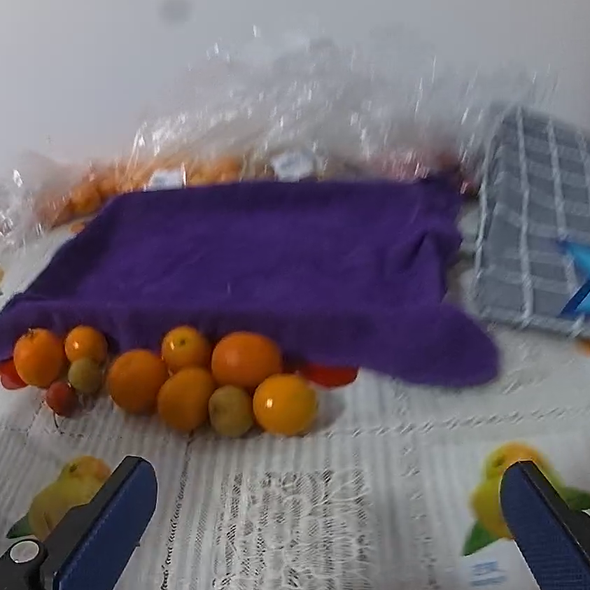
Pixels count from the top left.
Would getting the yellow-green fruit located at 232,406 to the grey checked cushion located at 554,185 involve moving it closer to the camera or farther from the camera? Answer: farther
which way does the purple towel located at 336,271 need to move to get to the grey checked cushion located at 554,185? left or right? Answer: right
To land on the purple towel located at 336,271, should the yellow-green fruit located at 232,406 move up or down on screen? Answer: up
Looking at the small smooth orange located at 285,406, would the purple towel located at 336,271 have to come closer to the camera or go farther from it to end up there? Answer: closer
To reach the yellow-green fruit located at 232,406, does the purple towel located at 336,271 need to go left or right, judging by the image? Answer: left
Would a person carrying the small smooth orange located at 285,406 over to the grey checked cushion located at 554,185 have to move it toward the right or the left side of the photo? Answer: right
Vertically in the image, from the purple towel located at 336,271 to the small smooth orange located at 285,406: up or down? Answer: down
